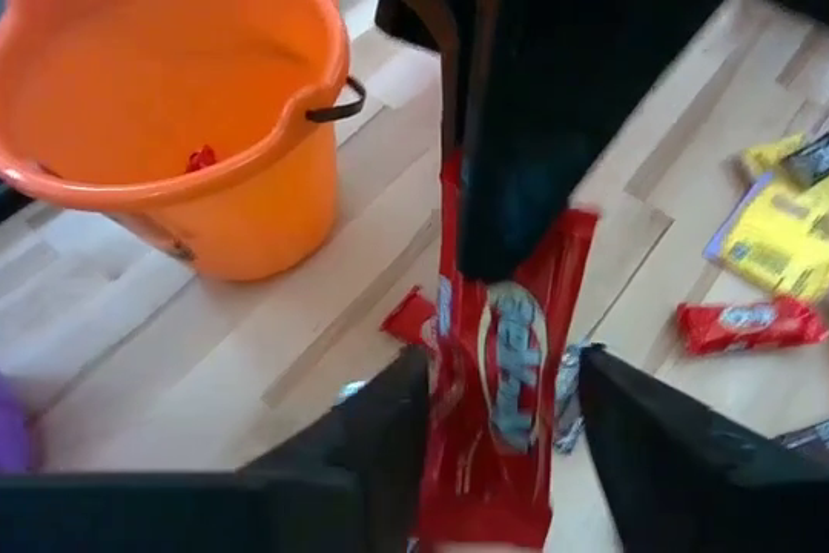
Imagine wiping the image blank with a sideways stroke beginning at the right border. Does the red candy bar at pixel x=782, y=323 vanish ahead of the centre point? yes
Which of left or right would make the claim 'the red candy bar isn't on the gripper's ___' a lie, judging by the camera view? right
